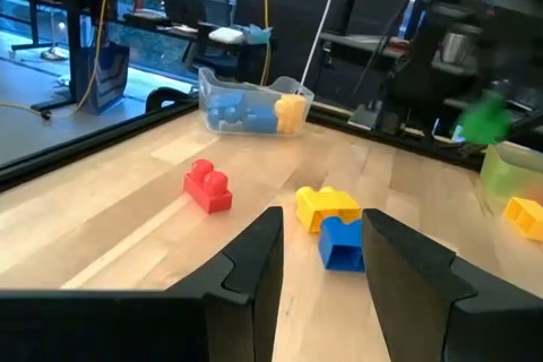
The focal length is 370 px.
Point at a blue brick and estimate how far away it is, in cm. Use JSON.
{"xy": [341, 239], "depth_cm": 36.3}
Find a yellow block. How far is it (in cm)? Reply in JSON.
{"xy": [529, 216], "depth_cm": 50.5}
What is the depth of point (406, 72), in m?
0.67
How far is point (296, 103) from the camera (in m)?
0.66
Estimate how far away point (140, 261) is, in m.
0.33
